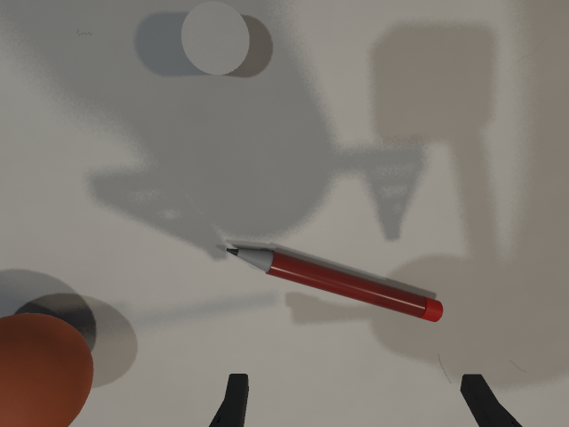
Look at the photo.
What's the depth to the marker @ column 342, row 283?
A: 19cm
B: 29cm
A

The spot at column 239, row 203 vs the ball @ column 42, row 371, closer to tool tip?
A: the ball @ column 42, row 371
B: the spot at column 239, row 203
B

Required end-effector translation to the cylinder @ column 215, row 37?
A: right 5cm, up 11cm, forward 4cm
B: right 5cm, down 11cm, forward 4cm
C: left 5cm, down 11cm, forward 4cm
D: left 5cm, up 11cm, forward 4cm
D

